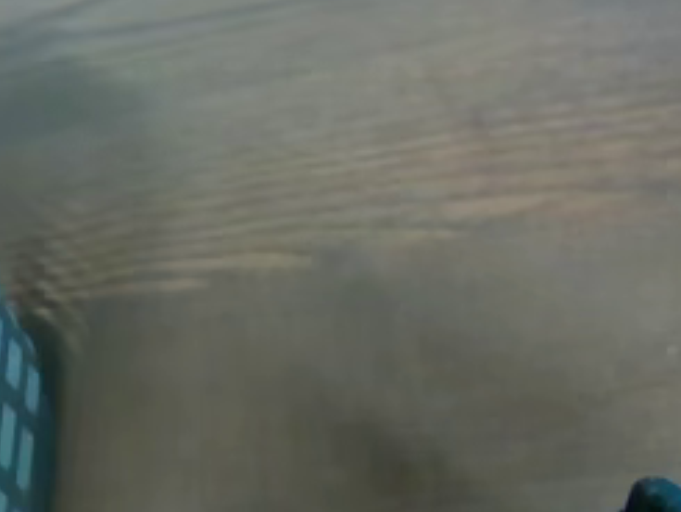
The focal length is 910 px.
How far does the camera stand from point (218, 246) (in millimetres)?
496

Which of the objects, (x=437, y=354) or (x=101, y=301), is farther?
(x=101, y=301)

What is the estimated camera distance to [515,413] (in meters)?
0.41

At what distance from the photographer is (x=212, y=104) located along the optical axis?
1.839 feet

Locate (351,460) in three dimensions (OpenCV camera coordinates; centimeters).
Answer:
(0.3, 9.1, 41.4)

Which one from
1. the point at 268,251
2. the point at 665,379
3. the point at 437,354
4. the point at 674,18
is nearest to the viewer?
the point at 665,379

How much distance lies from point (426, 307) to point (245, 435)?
10.7 centimetres

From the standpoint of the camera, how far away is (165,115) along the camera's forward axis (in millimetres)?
564

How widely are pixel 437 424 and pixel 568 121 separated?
186 millimetres

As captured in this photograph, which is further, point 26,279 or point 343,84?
point 343,84

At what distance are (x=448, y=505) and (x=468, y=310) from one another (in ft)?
0.31

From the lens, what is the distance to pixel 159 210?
0.52 metres

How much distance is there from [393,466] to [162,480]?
10.8 cm

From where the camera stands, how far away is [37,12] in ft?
2.15

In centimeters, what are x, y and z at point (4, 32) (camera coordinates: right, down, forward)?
(-25.5, -16.9, 65.1)

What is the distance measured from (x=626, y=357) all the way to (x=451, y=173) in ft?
0.44

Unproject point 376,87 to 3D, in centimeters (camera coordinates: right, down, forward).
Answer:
(2.0, -10.0, 54.0)

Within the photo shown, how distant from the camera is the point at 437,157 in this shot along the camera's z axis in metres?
0.50

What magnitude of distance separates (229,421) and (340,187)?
145 mm

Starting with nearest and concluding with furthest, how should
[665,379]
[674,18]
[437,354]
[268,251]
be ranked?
[665,379], [437,354], [268,251], [674,18]

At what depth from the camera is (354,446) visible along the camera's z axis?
16.43 inches

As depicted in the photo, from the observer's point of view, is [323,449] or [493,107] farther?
[493,107]

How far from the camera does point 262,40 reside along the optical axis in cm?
58.5
